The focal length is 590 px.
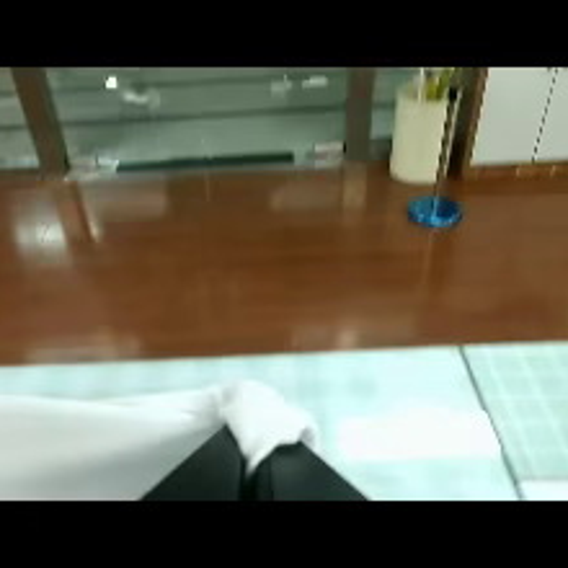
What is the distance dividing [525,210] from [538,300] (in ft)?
0.94

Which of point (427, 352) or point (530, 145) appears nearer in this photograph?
point (427, 352)

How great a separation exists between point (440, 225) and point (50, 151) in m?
0.86

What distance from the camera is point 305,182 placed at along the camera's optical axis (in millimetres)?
1322

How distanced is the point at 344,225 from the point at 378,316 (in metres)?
0.27

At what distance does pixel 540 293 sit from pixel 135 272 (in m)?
0.70

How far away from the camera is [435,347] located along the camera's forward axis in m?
0.92

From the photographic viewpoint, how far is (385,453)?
0.77 meters

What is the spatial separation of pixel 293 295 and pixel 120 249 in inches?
14.19

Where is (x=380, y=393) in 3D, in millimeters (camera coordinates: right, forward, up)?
(137, 844, -156)

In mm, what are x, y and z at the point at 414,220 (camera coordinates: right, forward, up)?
(256, 1195, 124)

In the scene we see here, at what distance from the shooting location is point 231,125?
4.396 feet

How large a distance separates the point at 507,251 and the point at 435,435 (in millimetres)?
460

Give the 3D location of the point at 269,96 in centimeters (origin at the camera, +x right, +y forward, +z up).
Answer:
(-3.2, 130.6, 40.5)

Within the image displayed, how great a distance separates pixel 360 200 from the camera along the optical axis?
1.26 meters

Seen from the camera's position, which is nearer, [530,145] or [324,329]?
[324,329]

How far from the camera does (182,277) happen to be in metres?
1.06

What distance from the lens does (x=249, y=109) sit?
132.1 centimetres

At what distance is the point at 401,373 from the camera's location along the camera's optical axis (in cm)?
87.5

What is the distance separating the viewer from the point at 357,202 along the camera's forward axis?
1254mm

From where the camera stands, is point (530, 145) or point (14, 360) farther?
point (530, 145)
